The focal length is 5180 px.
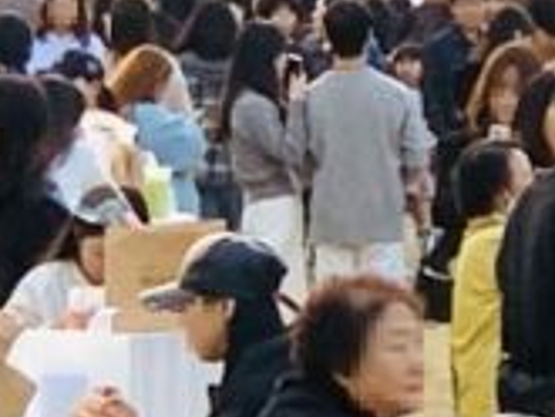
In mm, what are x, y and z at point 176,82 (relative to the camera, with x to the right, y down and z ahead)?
(-351, -440, 18114)

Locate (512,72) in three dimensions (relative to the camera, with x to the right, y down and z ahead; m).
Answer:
(0.73, -0.42, 16.07)

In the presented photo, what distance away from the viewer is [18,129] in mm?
12601

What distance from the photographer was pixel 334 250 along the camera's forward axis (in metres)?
18.3

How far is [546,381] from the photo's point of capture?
34.2ft

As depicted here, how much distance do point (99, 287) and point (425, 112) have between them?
24.7ft

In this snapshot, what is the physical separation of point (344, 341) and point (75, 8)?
13281 millimetres

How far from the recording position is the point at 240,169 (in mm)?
18592

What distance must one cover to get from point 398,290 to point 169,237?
14.8ft

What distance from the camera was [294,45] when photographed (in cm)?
2165

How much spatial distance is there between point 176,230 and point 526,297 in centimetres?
248

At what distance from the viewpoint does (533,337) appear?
1044cm

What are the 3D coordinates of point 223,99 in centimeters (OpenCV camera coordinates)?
(-20, -40, 1894)

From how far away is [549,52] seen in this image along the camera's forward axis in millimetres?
17361

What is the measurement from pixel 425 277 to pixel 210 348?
5.40 metres

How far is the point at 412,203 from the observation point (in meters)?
18.5

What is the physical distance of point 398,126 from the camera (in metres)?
18.2

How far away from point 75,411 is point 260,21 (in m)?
9.07
